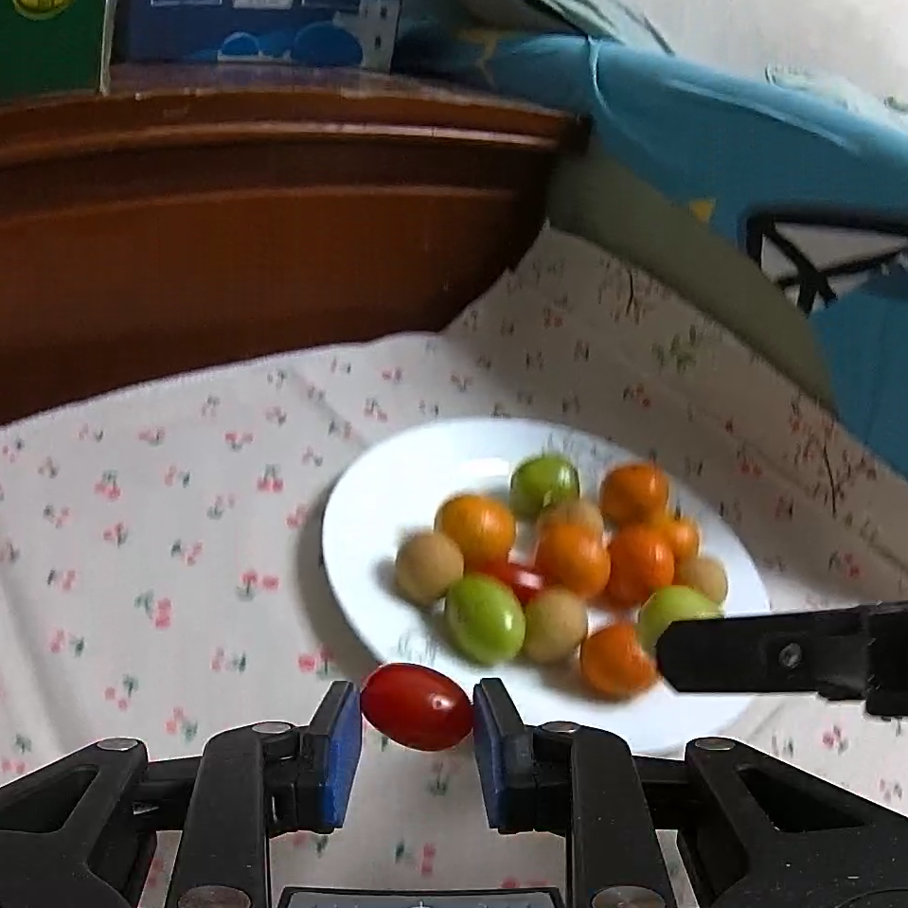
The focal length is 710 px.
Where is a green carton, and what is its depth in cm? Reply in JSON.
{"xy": [24, 20], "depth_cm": 22.4}
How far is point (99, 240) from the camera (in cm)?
32.7
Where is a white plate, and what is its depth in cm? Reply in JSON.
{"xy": [392, 494], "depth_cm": 32.0}
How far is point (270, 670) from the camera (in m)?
0.248
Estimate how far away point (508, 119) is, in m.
0.383
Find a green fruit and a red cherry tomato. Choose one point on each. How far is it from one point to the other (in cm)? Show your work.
Green fruit: at (487, 623), depth ≈ 25.0 cm
Red cherry tomato: at (413, 703), depth ≈ 13.9 cm
Offset in the image plane ≈ 2.5 cm
Depth offset = 25.0 − 13.9 = 11.1 cm
Total distance = √(offset in the image plane² + depth offset²) = √(2.5² + 11.1²) = 11.4 cm
